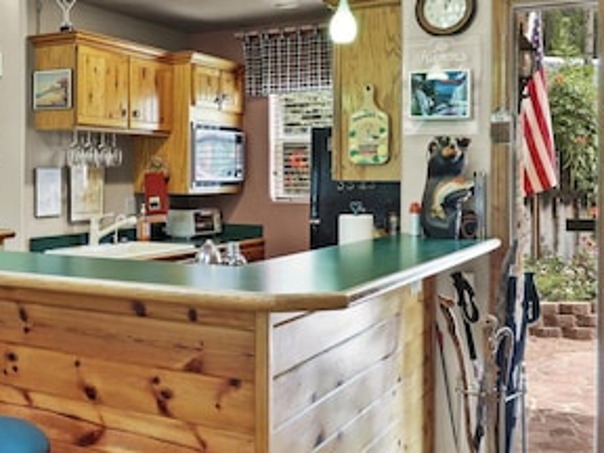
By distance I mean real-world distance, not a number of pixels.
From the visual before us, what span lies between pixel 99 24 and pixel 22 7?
0.70m

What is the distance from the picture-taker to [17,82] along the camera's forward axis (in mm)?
4407

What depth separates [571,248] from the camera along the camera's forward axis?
4.05 m

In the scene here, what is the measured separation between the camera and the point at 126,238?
17.8ft

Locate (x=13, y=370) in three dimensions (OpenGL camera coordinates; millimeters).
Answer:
(-868, -437, -2239)

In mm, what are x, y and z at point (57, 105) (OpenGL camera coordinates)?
(-1452, 719, -4413)

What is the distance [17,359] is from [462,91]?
2.14 metres

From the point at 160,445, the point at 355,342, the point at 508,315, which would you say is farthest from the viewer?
the point at 508,315

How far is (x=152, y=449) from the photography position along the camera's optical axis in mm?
2064

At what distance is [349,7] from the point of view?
3.56 m

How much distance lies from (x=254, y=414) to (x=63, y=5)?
3.52 meters

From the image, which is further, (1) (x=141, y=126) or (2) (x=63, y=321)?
(1) (x=141, y=126)

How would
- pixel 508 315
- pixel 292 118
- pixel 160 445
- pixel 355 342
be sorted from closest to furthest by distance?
pixel 160 445 → pixel 355 342 → pixel 508 315 → pixel 292 118

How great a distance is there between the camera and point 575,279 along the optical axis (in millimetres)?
4884

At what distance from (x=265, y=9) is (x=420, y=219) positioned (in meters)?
2.53

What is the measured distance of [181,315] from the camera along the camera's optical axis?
200 cm

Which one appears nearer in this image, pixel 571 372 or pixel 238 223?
pixel 571 372

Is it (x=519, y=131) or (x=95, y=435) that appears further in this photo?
(x=519, y=131)

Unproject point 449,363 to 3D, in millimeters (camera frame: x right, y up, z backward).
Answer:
(630, -601, -3584)

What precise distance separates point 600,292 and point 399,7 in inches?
61.4

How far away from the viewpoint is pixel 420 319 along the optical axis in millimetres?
3356

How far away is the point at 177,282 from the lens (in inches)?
74.3

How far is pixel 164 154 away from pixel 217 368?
372 cm
